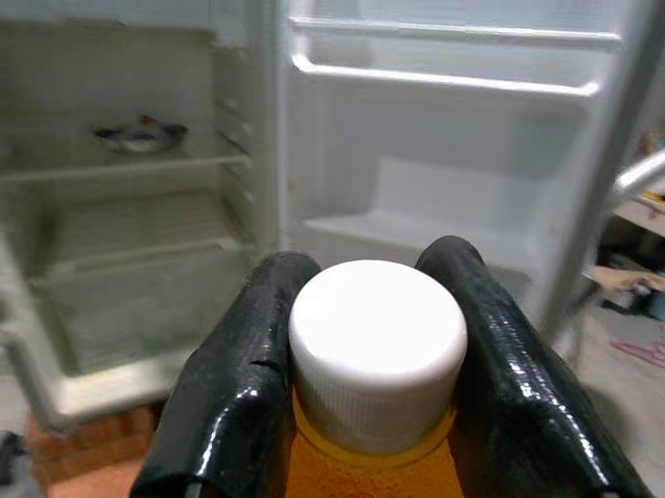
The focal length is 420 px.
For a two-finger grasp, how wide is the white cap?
2.6 centimetres
